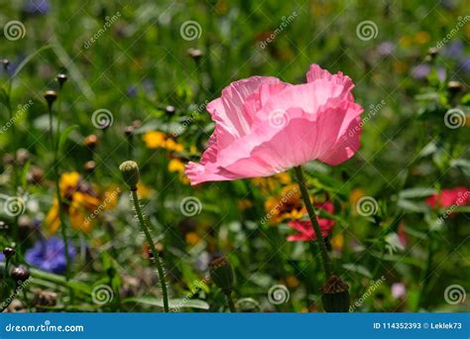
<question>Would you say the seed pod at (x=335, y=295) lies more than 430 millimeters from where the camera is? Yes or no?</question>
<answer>yes</answer>
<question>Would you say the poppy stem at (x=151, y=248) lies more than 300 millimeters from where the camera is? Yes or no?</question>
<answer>yes</answer>
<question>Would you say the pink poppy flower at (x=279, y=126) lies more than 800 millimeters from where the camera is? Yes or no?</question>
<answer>no</answer>
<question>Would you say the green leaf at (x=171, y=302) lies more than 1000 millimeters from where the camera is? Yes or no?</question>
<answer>no</answer>
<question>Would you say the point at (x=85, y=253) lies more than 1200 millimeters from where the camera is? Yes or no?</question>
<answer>no</answer>
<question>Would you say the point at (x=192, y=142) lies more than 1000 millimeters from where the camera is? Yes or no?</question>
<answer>no</answer>
